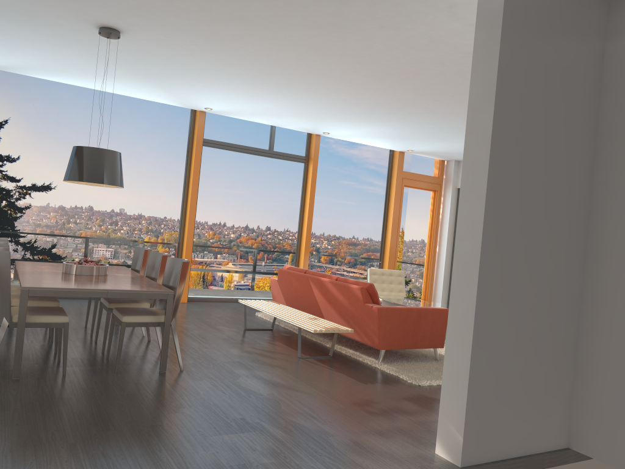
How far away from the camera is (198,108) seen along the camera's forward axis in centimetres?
868

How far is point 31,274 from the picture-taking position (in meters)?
4.90

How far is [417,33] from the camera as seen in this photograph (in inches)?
186

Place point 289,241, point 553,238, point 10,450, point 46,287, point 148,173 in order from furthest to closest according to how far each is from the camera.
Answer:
point 289,241 → point 148,173 → point 46,287 → point 553,238 → point 10,450

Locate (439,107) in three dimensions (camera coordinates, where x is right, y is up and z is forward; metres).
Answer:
(1.68, 1.62, 7.18)

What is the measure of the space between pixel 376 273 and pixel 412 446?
579cm

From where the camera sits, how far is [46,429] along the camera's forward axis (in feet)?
10.6

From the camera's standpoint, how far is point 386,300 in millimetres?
7899

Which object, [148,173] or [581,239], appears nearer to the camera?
[581,239]

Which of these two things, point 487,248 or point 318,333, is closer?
point 487,248

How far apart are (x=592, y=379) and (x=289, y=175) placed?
6.96 metres

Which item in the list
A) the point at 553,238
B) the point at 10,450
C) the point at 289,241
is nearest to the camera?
the point at 10,450

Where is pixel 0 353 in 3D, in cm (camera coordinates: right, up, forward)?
(-276, -110, 479)

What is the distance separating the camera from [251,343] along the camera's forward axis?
6220 mm

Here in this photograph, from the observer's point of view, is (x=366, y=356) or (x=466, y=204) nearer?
(x=466, y=204)

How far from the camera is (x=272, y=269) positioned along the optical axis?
32.3 feet

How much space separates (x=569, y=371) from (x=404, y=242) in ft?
24.6

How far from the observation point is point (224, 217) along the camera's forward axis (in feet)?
30.6

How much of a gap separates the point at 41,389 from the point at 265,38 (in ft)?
11.8

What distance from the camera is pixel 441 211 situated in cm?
1166

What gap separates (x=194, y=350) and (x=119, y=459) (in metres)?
2.66

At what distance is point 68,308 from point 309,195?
14.8 feet

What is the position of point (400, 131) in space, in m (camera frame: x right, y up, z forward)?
(1.45, 1.63, 8.97)
